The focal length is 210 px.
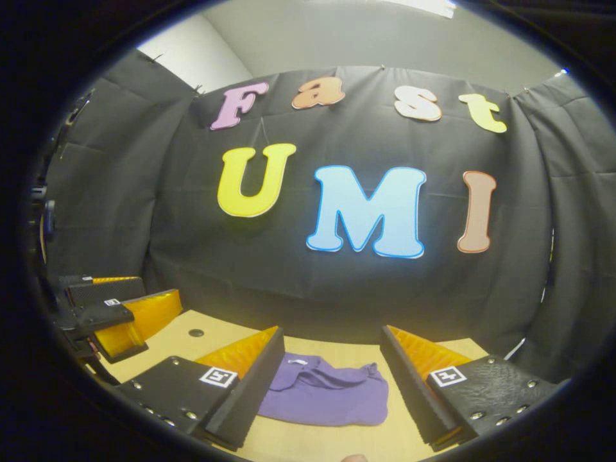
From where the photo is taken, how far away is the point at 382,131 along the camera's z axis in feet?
2.00

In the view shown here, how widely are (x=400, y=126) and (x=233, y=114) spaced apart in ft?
2.53

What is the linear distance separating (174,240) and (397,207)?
90.0cm

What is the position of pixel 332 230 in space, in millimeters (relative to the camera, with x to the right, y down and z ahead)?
(72, -1, 611)

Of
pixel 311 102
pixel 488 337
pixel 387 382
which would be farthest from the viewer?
pixel 311 102

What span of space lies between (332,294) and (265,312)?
0.25 metres

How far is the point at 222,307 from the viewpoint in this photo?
69.8 centimetres

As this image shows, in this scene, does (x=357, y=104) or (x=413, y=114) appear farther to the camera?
(x=357, y=104)

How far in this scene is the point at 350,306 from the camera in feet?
1.93

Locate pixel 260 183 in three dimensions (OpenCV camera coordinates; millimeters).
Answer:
(-175, -194, 707)

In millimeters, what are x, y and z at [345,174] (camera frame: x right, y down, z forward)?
(115, -205, 618)

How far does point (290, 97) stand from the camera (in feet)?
2.41

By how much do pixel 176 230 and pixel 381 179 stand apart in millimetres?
856

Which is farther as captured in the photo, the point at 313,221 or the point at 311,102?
the point at 311,102

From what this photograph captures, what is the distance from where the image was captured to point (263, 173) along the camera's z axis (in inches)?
27.95

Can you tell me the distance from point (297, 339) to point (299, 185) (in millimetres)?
588

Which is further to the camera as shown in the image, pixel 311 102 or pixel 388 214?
pixel 311 102

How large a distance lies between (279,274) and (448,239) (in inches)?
21.80

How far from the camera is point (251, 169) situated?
2.373 feet

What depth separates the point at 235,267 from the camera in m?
0.69

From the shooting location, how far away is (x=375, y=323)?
1.873 ft

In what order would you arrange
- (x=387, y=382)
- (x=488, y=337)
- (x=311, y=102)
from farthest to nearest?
(x=311, y=102), (x=488, y=337), (x=387, y=382)

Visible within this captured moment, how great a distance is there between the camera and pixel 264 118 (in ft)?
2.46
